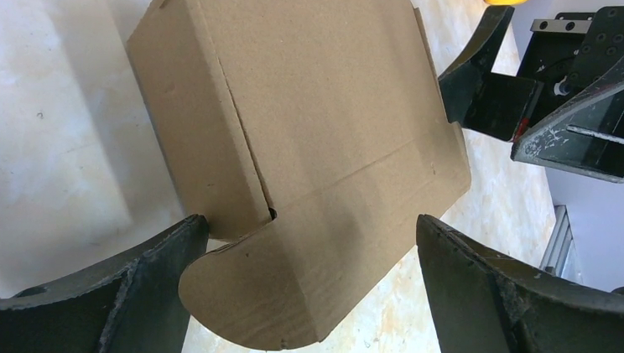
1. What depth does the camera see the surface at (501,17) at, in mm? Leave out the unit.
285
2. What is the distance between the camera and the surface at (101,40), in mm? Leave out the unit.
148
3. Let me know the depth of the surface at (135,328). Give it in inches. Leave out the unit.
3.5
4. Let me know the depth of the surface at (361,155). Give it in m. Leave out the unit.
0.172
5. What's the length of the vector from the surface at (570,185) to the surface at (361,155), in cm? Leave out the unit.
74.0
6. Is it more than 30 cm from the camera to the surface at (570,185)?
yes
